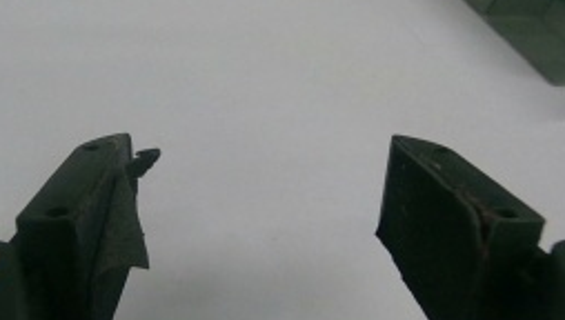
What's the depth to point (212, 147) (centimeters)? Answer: 17.5 cm.
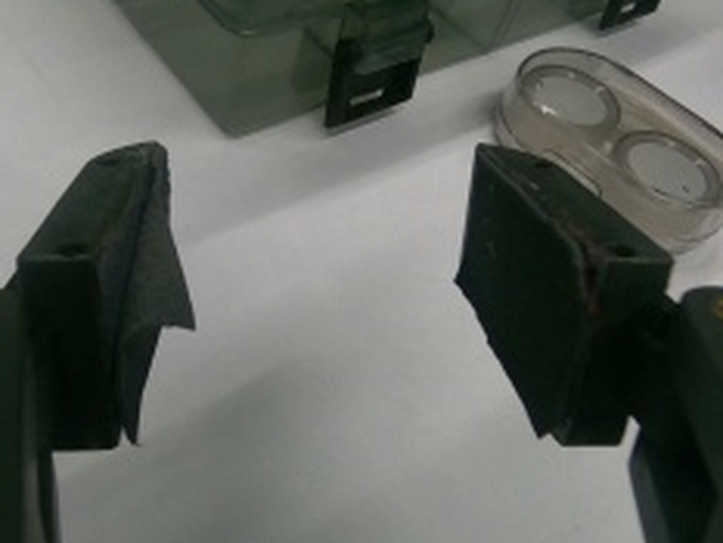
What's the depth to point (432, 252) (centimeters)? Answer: 16.0 cm.
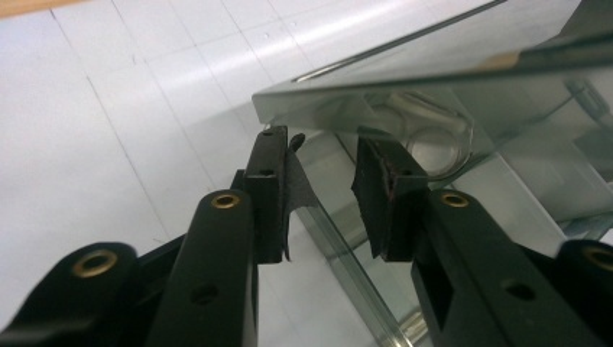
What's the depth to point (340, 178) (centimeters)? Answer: 18.0 cm.
